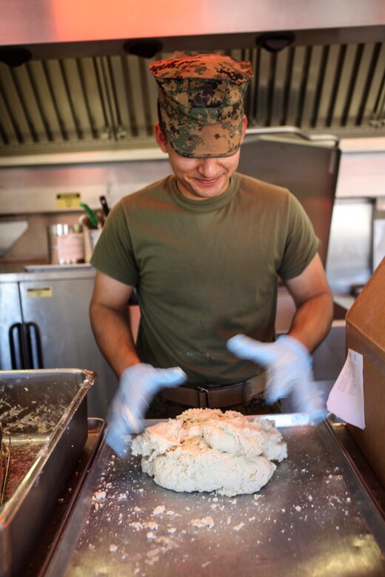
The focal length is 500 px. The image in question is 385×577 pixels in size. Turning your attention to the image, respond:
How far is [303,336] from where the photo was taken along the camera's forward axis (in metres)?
1.43

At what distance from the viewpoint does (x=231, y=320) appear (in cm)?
146

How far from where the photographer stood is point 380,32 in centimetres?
210

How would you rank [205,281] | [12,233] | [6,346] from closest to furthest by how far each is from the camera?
[205,281]
[6,346]
[12,233]

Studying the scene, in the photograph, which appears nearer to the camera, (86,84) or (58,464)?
(58,464)

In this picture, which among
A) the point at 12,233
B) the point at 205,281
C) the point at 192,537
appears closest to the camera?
the point at 192,537

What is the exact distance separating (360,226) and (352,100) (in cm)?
76

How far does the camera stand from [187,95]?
4.02 ft

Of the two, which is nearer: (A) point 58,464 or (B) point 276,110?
(A) point 58,464

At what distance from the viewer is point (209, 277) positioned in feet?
4.73

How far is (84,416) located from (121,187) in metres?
2.37

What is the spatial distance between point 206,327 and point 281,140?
158 centimetres

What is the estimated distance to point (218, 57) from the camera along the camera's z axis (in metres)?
1.31

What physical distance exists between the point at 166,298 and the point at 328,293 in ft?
1.66

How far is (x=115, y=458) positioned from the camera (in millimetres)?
1033

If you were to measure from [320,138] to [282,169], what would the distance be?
0.29m

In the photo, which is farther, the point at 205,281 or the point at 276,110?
the point at 276,110

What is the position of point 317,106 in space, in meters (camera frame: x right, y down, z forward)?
(0.75, -1.09, 2.97)

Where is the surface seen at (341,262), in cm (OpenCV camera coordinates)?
(96, -16, 318)

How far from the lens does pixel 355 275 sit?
320 centimetres

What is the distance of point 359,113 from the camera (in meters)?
3.01

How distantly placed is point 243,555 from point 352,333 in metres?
0.48

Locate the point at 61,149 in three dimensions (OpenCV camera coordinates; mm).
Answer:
(-822, -878, 3119)
